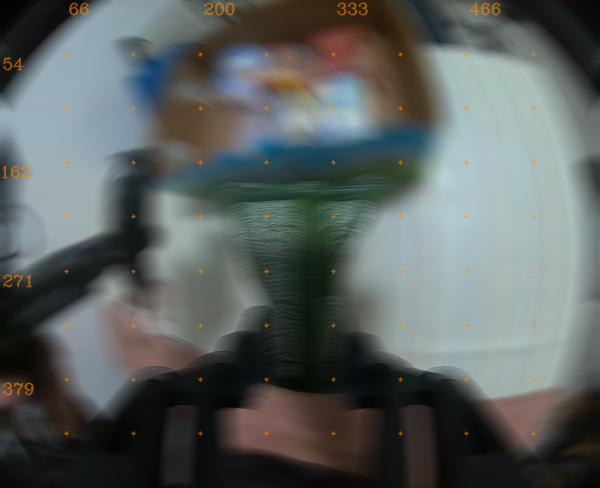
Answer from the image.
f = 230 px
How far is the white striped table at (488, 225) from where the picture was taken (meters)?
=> 0.174 m
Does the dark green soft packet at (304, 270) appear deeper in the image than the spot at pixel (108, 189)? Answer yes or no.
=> no
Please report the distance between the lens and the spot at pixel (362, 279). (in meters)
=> 0.233 m
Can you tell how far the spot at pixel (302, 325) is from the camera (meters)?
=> 0.080 m
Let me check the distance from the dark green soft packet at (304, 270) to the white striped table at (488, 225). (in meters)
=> 0.213 m
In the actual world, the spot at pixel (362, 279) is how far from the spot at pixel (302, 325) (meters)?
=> 0.166 m
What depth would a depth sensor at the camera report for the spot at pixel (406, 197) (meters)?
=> 0.212 m
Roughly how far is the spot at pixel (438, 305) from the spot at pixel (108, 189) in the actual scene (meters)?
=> 0.910 m
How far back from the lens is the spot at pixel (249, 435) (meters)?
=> 0.308 m
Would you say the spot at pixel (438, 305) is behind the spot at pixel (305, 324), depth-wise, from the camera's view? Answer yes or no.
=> yes
